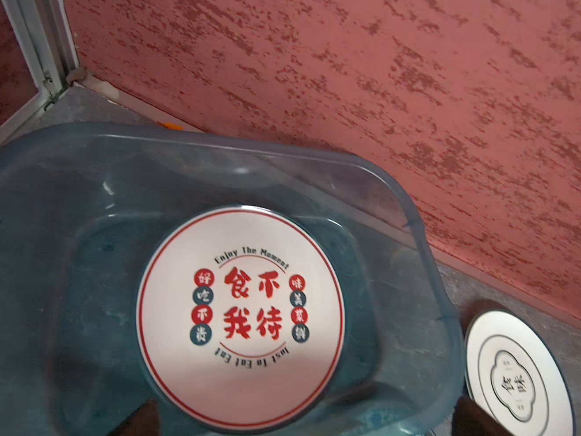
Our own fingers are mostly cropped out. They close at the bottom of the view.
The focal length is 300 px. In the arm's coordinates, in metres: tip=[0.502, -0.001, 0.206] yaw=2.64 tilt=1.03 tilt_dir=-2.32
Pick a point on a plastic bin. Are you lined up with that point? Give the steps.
Plastic bin: pixel (31, 375)
Where the gripper would land, going straight down: (222, 425)
Offset right in the image ≈ -0.135 m
Offset up in the image ≈ 0.031 m
Image right, in the arm's axes = (cos(yaw), sin(yaw)) = (cos(2.64), sin(2.64)) = (-0.877, 0.481)
Image up, in the arm's axes = (-sin(yaw), cos(yaw)) = (-0.481, -0.877)
Move = offset right × image right + offset up × image up = -0.135 × (-0.877, 0.481) + 0.031 × (-0.481, -0.877) = (0.103, -0.092) m
New position = tip + move = (0.502, -0.001) + (0.103, -0.092) = (0.605, -0.093) m
Distance to move = √(0.103² + (-0.092)²) = 0.138 m
Lined up (within 0.02 m)? 0.138 ≥ 0.02, so no
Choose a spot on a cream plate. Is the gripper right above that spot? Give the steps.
Cream plate: pixel (240, 320)
Where the gripper would land, going straight down: (222, 425)
Offset right in the image ≈ 0.009 m
Offset up in the image ≈ 0.080 m
Image right, in the arm's axes = (cos(yaw), sin(yaw)) = (cos(2.64), sin(2.64)) = (-0.877, 0.481)
Image up, in the arm's axes = (-sin(yaw), cos(yaw)) = (-0.481, -0.877)
Move = offset right × image right + offset up × image up = 0.009 × (-0.877, 0.481) + 0.080 × (-0.481, -0.877) = (-0.046, -0.066) m
New position = tip + move = (0.502, -0.001) + (-0.046, -0.066) = (0.456, -0.067) m
Distance to move = √((-0.046)² + (-0.066)²) = 0.080 m
Lined up (within 0.02 m)? 0.080 ≥ 0.02, so no
